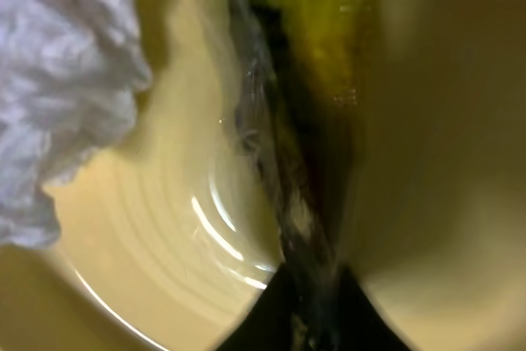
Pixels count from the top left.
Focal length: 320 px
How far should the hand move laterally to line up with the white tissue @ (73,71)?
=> 5.7 centimeters to the left
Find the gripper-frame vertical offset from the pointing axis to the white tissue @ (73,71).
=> 6.2 centimeters up
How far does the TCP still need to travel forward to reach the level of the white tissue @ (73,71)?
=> Around 0.8 centimeters
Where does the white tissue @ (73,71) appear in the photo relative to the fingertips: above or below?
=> Above
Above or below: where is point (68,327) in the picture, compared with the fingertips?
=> Below
